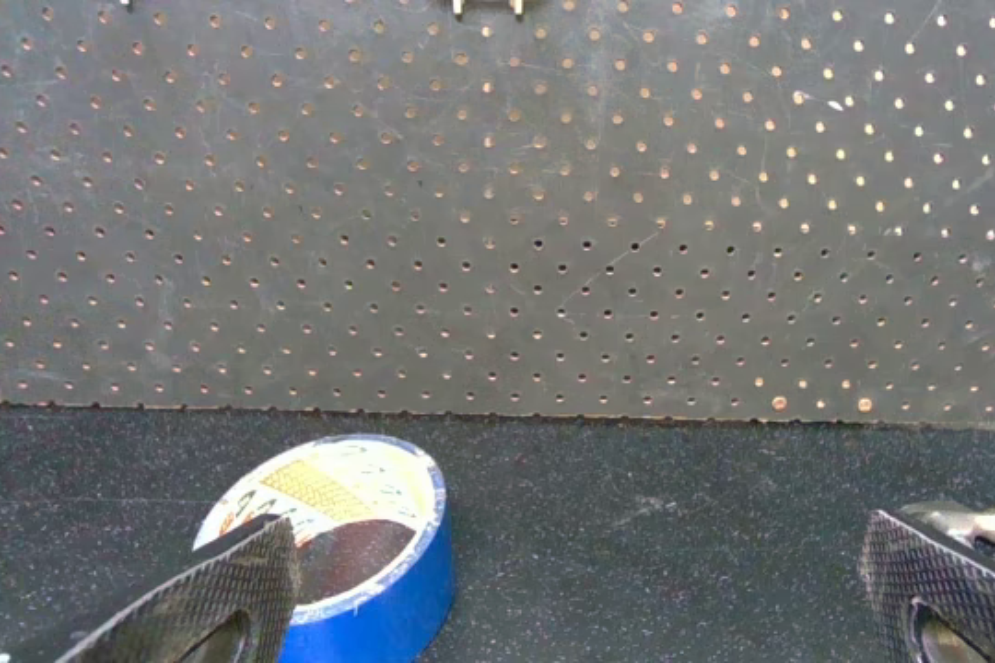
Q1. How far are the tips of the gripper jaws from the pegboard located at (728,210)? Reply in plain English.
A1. Close to 25 cm.

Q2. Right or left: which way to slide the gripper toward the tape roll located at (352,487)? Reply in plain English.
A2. Left, as far as I can tell.

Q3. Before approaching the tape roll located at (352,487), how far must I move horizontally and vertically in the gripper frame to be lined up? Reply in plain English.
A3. It's 11 cm left and 12 cm down.

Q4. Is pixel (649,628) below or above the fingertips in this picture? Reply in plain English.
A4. Pixel (649,628) appears below the fingertips in the picture.

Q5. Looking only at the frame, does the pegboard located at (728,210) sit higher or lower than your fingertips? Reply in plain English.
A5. The pegboard located at (728,210) is higher in the frame.

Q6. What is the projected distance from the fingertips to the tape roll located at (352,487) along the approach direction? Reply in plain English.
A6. Around 13 cm forward.

